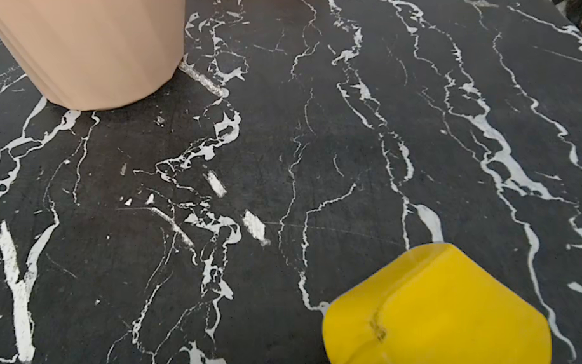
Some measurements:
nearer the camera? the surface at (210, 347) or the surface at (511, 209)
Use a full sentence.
Comparing the surface at (210, 347) with the surface at (511, 209), the nearer to the camera is the surface at (210, 347).
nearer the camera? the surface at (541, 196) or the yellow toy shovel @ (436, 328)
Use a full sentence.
Comparing the surface at (541, 196) with the yellow toy shovel @ (436, 328), the nearer to the camera is the yellow toy shovel @ (436, 328).
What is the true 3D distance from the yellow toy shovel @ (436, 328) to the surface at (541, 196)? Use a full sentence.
The vector from the yellow toy shovel @ (436, 328) to the surface at (541, 196) has a length of 109 mm.
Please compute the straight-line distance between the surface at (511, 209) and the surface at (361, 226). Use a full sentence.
The straight-line distance between the surface at (511, 209) and the surface at (361, 226) is 74 mm.
